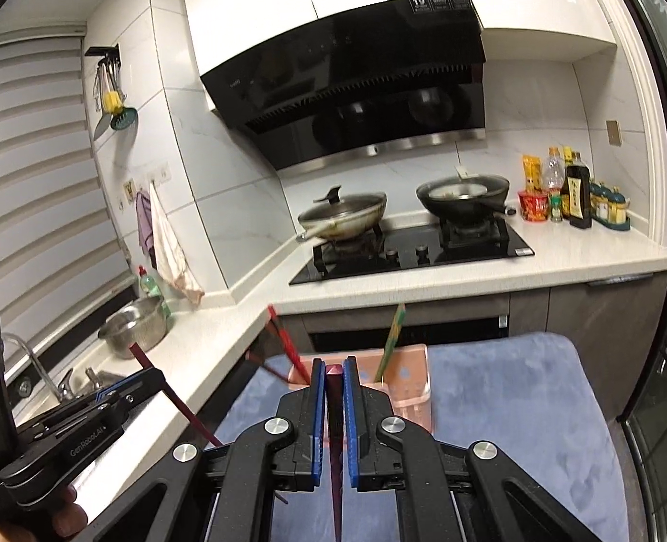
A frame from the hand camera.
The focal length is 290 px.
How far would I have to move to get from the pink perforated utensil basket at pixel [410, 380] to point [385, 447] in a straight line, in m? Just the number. 0.358
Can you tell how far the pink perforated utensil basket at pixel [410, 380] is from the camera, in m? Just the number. 0.395
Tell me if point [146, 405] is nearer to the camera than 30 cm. No.
